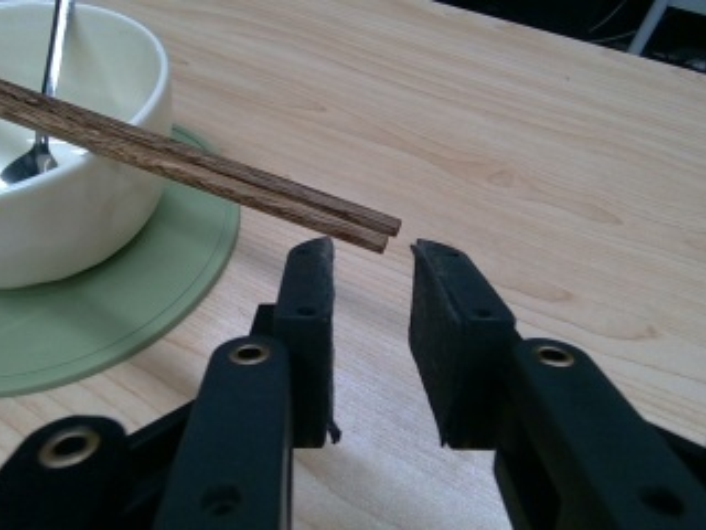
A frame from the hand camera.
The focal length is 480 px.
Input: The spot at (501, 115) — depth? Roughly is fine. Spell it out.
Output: twenty-eight centimetres
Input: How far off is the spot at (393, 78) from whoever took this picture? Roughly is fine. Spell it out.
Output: thirty centimetres
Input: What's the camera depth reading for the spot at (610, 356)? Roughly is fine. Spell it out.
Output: eighteen centimetres
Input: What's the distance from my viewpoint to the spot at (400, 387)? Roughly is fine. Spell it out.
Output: seventeen centimetres
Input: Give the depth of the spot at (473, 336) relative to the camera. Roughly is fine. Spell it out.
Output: eight centimetres
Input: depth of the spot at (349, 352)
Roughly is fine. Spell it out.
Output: eighteen centimetres
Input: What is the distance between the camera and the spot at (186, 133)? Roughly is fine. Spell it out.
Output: twenty-five centimetres
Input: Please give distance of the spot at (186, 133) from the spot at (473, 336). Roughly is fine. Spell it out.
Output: twenty-two centimetres
